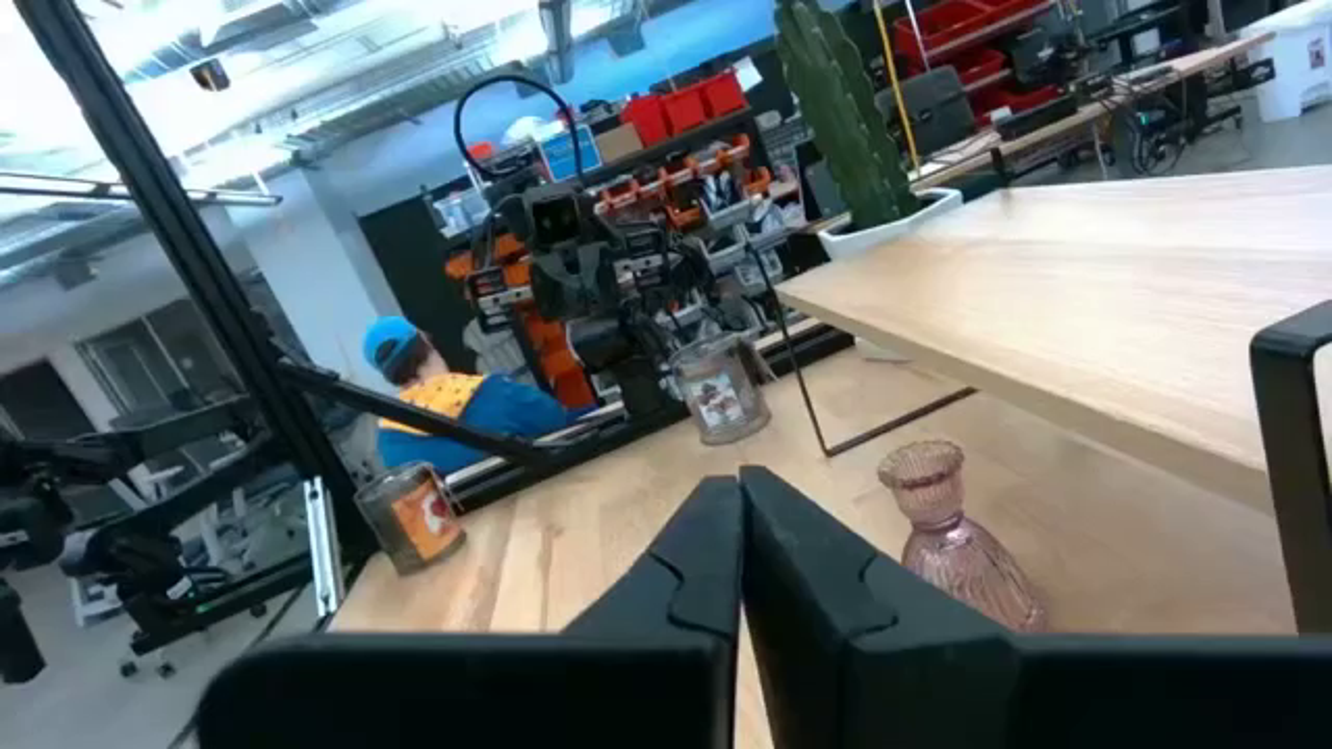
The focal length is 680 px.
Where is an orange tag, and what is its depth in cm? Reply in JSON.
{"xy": [423, 517], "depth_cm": 65.8}
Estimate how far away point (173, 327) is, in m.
4.034
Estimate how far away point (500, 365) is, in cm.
287.4
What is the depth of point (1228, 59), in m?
2.200
